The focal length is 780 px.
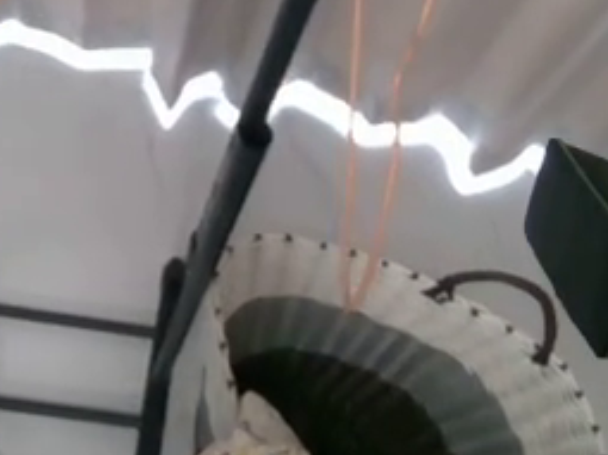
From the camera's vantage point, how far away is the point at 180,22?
4.187 ft

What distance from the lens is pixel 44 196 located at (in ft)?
4.20

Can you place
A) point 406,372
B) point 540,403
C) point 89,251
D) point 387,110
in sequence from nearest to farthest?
point 540,403
point 406,372
point 89,251
point 387,110

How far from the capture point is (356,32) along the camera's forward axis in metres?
1.28

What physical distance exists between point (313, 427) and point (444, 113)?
651 mm

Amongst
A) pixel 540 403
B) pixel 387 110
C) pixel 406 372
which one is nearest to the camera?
pixel 540 403

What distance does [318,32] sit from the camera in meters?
1.32

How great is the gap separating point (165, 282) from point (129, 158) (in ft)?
0.81

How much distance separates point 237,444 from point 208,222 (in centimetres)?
19.5

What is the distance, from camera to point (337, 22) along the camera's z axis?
1.30 meters

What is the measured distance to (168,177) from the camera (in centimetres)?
136.0

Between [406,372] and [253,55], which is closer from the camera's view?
[406,372]

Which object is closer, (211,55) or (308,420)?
(308,420)

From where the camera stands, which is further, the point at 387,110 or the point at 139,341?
the point at 387,110

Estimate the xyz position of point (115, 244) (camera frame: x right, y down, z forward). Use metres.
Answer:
(-0.320, 0.028, 1.282)

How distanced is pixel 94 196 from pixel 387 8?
584mm

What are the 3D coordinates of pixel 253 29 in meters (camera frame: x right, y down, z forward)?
(-0.086, -0.334, 1.286)

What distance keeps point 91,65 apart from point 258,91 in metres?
0.96

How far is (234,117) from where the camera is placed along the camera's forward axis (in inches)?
56.46

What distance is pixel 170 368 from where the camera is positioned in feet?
3.59

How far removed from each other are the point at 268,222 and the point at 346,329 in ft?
1.25

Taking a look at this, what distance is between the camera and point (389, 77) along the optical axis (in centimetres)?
141.8

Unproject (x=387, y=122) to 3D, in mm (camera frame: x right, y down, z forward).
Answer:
(155, -204, 1515)
